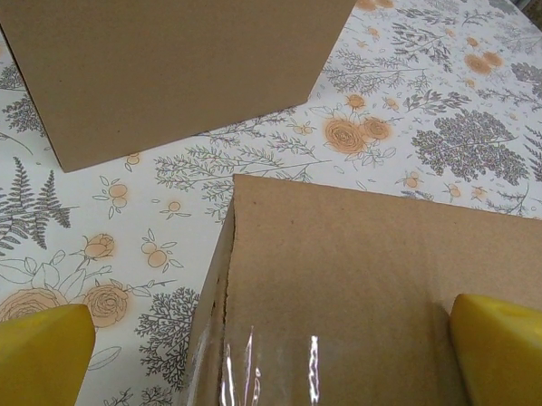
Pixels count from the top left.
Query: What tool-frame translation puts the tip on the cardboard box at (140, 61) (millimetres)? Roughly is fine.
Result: Left 74 mm, up 49 mm, forward 151 mm
